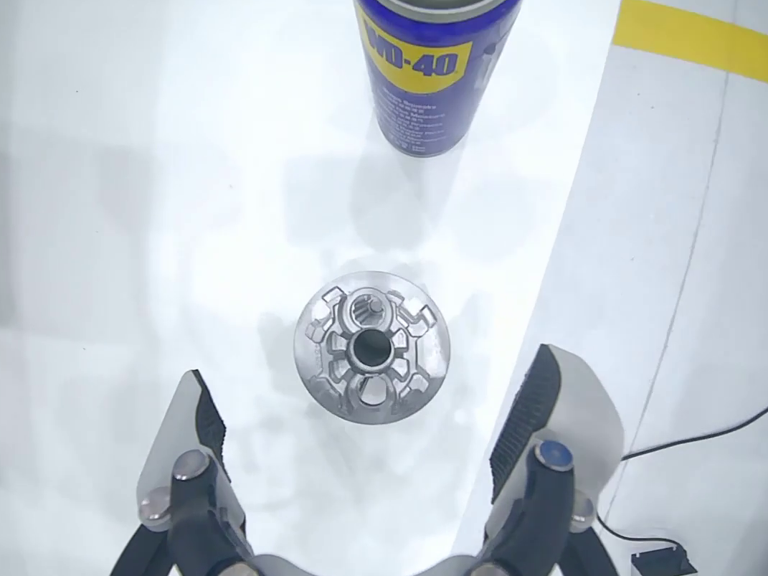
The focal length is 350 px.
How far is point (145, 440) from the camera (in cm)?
20.9
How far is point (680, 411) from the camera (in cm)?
69.7
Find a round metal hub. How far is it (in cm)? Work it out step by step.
Location: (373, 348)
Edges: (294, 347), (449, 347)
Size in the image = 449 - 294 = 155 px
Actual size: about 5.6 cm
Depth = focal length * actual size / size in the image = 350 * 5.6 / 155 = 12.6 cm
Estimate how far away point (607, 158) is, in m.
0.60
